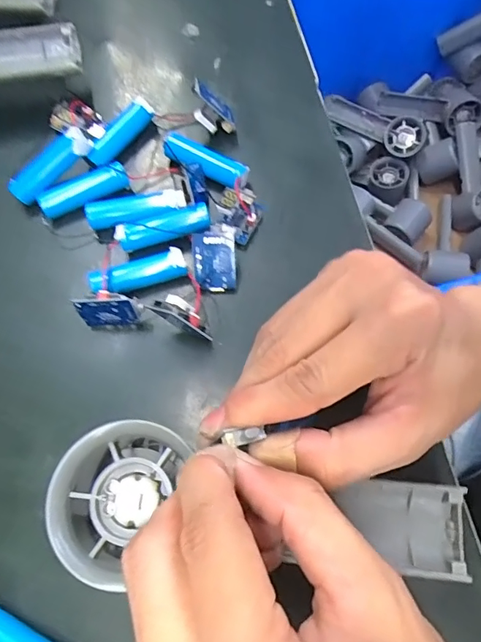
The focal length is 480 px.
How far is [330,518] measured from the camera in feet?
0.475

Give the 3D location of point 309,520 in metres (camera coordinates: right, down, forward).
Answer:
(0.021, 0.060, 0.143)

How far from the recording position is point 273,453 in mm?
171

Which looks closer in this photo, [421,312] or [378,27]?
[421,312]

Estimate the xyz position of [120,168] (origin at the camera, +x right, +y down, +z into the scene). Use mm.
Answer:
(-67, -85, 268)

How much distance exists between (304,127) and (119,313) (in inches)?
6.29

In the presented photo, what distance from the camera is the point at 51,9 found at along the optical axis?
29.6cm

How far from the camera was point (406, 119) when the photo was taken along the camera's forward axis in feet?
2.262

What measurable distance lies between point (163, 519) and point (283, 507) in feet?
0.119

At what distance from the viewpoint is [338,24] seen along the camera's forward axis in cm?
76.4

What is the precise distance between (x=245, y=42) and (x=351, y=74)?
64.2 cm

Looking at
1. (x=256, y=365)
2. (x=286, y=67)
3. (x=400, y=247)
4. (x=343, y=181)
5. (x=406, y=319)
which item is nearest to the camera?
(x=406, y=319)

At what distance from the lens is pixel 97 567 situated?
0.172 m

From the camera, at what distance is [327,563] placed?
0.136m

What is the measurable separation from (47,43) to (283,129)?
14.9 centimetres

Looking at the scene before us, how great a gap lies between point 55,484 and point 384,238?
0.624 m

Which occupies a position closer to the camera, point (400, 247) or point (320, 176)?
point (320, 176)

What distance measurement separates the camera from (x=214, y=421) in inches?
6.90

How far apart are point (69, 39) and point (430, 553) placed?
32.8 centimetres

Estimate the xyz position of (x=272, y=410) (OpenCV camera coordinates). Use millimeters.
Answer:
(11, 31, 168)

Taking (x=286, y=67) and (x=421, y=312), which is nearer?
(x=421, y=312)

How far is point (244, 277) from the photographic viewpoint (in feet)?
0.880

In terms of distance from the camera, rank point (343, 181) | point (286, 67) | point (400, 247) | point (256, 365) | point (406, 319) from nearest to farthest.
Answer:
point (406, 319)
point (256, 365)
point (343, 181)
point (286, 67)
point (400, 247)
